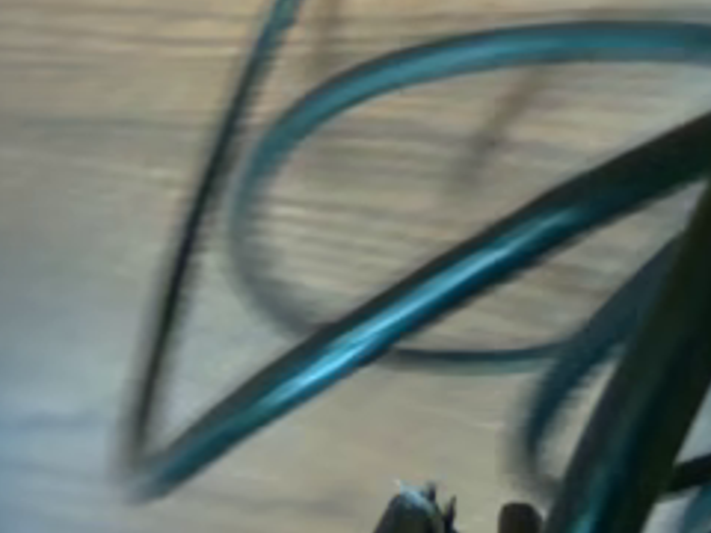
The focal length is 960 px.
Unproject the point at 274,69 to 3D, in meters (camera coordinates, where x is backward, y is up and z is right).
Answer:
(-0.201, 0.041, -0.016)

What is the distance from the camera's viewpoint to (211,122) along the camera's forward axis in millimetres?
220

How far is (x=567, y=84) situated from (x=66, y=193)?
0.544 ft

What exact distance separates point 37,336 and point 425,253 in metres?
0.171

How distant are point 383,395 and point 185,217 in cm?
6.8

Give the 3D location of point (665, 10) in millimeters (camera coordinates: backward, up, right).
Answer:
(-137, 38, 46)

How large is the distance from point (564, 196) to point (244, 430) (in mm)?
123

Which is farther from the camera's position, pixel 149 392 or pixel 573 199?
pixel 149 392

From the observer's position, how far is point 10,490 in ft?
1.212

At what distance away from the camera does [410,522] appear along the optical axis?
87 millimetres

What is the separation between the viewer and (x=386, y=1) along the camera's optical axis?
174 mm

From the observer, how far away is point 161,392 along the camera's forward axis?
274mm

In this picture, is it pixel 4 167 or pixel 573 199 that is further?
pixel 4 167

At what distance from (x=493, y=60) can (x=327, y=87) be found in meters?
0.042

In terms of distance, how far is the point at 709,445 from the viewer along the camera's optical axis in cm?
15.7

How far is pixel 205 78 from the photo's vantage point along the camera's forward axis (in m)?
0.217

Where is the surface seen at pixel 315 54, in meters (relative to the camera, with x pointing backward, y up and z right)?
(-0.191, 0.042, -0.007)

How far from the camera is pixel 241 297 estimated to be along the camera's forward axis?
0.770 ft

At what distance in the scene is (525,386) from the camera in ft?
0.595

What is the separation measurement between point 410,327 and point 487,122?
0.164 ft
